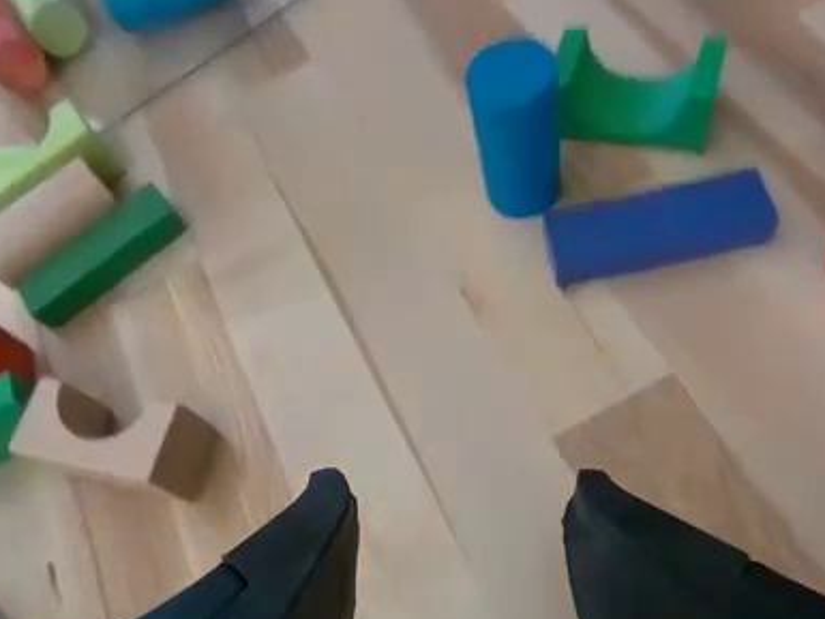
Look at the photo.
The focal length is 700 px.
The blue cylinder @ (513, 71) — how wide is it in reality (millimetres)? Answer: My estimate is 28 mm.
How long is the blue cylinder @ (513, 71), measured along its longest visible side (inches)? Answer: About 2.5 in.
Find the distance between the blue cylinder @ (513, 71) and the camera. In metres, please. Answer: It's 0.222 m away.
